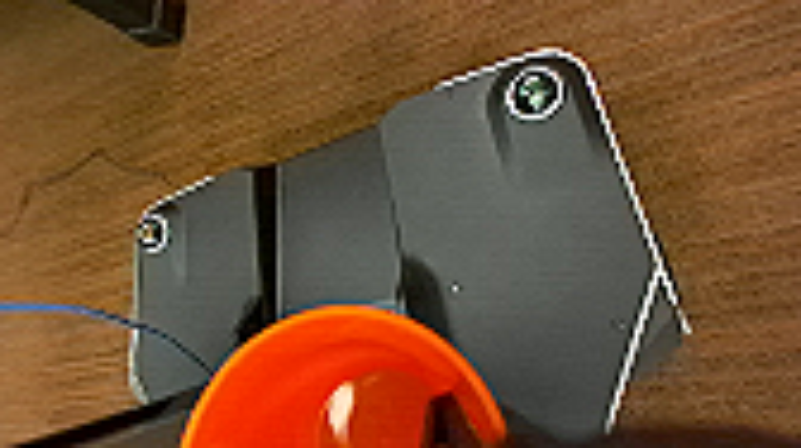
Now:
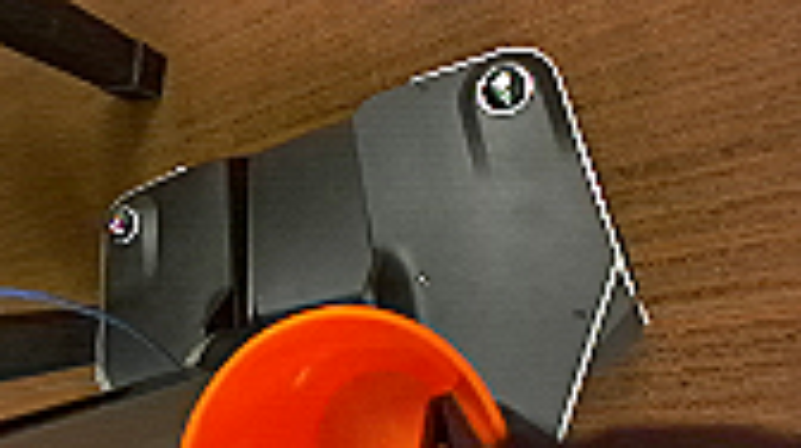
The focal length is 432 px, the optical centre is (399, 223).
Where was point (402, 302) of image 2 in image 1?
[435, 312]
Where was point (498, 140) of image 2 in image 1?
[528, 146]
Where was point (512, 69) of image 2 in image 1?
[543, 73]
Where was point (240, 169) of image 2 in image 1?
[267, 178]
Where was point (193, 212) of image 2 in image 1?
[221, 221]
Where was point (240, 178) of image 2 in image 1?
[267, 188]
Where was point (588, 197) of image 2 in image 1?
[627, 205]
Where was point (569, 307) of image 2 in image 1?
[607, 316]
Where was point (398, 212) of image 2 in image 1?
[427, 220]
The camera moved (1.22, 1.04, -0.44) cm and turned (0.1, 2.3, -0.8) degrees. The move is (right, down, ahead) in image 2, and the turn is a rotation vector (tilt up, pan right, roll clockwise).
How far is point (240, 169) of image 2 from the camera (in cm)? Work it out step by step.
Same point in image 1: (267, 178)
Lens distortion: small
Without the rotation = (267, 178) rotated by (-0.1, -2.3, 0.8) degrees = (248, 176)
Shift in x = 248 - 240 = 8 px, too small to triangulate
Depth ≈ 60.5 cm
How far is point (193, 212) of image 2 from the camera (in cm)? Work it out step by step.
Same point in image 1: (221, 221)
Lens distortion: small
Without the rotation = (221, 221) rotated by (-0.1, -2.3, 0.8) degrees = (200, 219)
Shift in x = 200 - 193 = 7 px, too small to triangulate
Depth ≈ 58.3 cm
